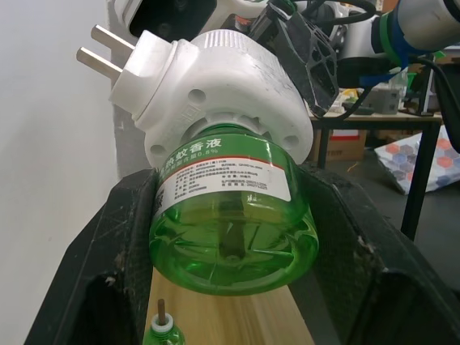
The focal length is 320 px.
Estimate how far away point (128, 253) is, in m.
0.061
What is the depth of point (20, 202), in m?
0.295
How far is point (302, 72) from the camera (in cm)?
12.2
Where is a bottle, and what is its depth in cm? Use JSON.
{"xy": [257, 236], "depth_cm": 7.3}
